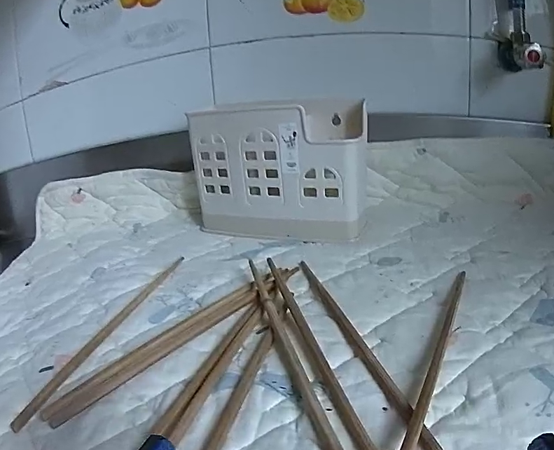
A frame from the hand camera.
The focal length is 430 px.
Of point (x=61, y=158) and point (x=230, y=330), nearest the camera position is point (x=230, y=330).
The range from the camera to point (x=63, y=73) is 0.579 m.
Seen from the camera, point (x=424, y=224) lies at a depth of 0.469 m.
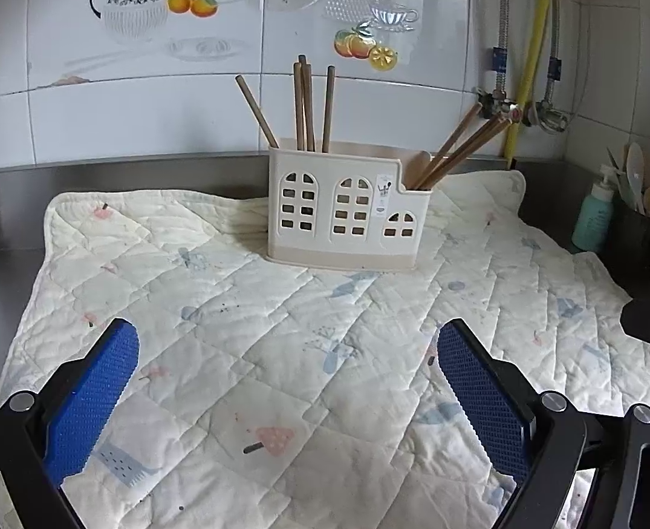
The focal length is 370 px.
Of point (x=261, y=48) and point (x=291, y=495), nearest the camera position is point (x=291, y=495).
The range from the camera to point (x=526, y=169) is 0.632 m.
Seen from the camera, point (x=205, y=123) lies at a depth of 0.451 m.
